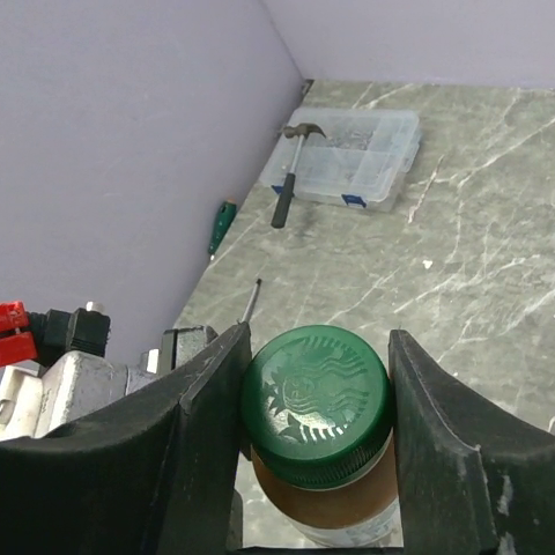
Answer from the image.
(1) So how far away from us is the green cap at pixel (317, 396) in this picture?
1) 0.124 m
2) 0.405 m
3) 0.184 m
4) 0.273 m
Solution: 1
(2) What gripper opening do I need for the green cap at pixel (317, 396)?
1) 0.331 m
2) 0.159 m
3) 0.037 m
4) 0.077 m
Solution: 3
